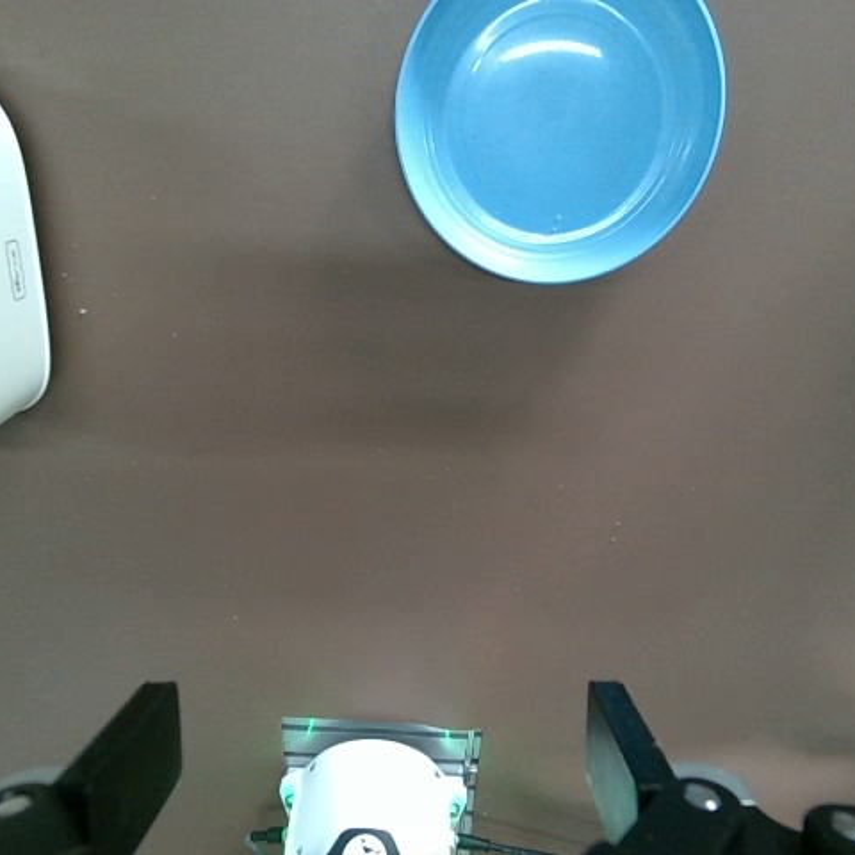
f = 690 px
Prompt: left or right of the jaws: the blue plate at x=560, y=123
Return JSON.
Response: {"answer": "right"}

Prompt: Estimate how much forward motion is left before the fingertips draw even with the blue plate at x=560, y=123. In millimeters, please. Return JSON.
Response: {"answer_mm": 291}

